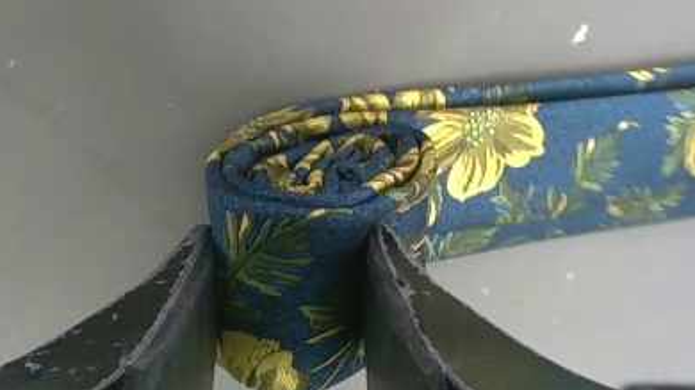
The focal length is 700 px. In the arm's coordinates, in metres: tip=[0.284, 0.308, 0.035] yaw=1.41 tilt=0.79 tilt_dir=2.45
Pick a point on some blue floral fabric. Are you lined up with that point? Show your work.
Blue floral fabric: at (471, 170)
Where the gripper would land if lowered straight down: (292, 239)
Error right in the picture ≈ 0.056 m
Error up in the picture ≈ 0.007 m
Picture right, in the arm's axes = (cos(yaw), sin(yaw)) = (cos(1.41), sin(1.41)) = (0.160, 0.987)
Picture up, in the arm's axes = (-sin(yaw), cos(yaw)) = (-0.987, 0.160)
Move = error right · picture right + error up · picture up = 0.056 · (0.160, 0.987) + 0.007 · (-0.987, 0.160) = (0.002, 0.056) m
Goal = tip + move = (0.284, 0.308) + (0.002, 0.056) = (0.286, 0.364) m
Distance to move = √(0.002² + 0.056²) = 0.056 m
Lined up (within 0.02 m)? 0.056 ≥ 0.02, so no
